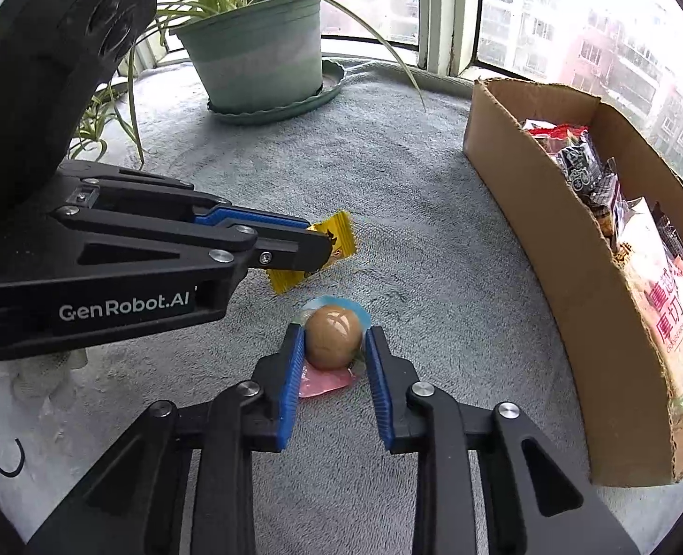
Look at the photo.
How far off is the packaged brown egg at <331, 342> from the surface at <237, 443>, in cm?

6.3 centimetres.

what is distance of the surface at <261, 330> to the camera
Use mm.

139 millimetres.

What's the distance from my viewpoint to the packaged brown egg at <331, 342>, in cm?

11.5 centimetres.

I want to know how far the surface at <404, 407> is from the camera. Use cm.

7.4 centimetres.

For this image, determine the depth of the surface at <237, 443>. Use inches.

2.2 inches.

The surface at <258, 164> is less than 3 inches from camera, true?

No.

